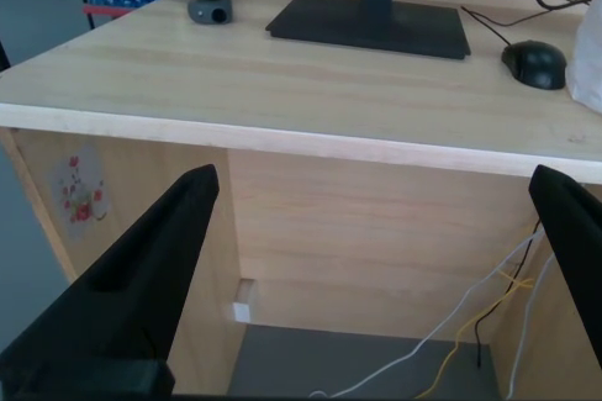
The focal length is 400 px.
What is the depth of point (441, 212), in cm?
86.6
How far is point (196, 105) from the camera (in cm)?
30.5
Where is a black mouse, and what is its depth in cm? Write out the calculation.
Location: (536, 62)
Edge pixels: (503, 61), (565, 68)
Span in the image = √((565 - 503)² + (68 - 61)²) = 62 px
Physical span ≈ 6.1 cm
Depth = focal length · physical span / span in the image = 400 · 6.1 / 62 = 39.4 cm
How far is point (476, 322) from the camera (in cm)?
107.3
